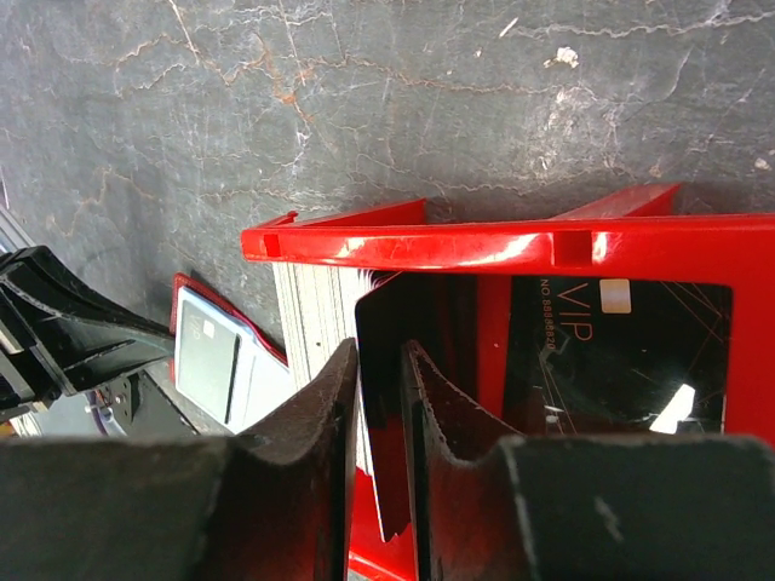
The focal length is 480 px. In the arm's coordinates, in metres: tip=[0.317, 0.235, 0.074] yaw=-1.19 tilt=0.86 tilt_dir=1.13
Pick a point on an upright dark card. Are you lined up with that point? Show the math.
Upright dark card: at (388, 309)
Going straight down, the gripper lands at: (474, 299)
Gap right in the picture ≈ 0.005 m, ignoring height (the point only appears left of the landing spot because of the viewpoint)
Gap up in the picture ≈ 0.015 m, ignoring height (the point only appears below the landing spot because of the viewpoint)
Picture right, in the arm's axes = (cos(yaw), sin(yaw)) = (cos(-1.19), sin(-1.19)) = (0.372, -0.928)
Picture up, in the arm's axes = (-sin(yaw), cos(yaw)) = (0.928, 0.372)
Move = gap right · picture right + gap up · picture up = 0.005 · (0.372, -0.928) + 0.015 · (0.928, 0.372) = (0.016, 0.001) m
New position = tip + move = (0.317, 0.235) + (0.016, 0.001) = (0.333, 0.236) m
Length of the move = √(0.016² + 0.001²) = 0.016 m
Lined up (within 0.02 m)? 0.016 < 0.02, so yes
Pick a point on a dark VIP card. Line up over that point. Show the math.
Dark VIP card: at (619, 350)
Going straight down, the gripper lands at: (474, 299)
Gap right in the picture ≈ 0.060 m
Gap up in the picture ≈ -0.001 m
Picture right, in the arm's axes = (cos(yaw), sin(yaw)) = (cos(-1.19), sin(-1.19)) = (0.372, -0.928)
Picture up, in the arm's axes = (-sin(yaw), cos(yaw)) = (0.928, 0.372)
Move = gap right · picture right + gap up · picture up = 0.060 · (0.372, -0.928) + (-0.001) · (0.928, 0.372) = (0.021, -0.056) m
New position = tip + move = (0.317, 0.235) + (0.021, -0.056) = (0.338, 0.179) m
Length of the move = √(0.021² + (-0.056)²) = 0.060 m
Lined up to begin with (within 0.02 m)? 0.060 ≥ 0.02, so no
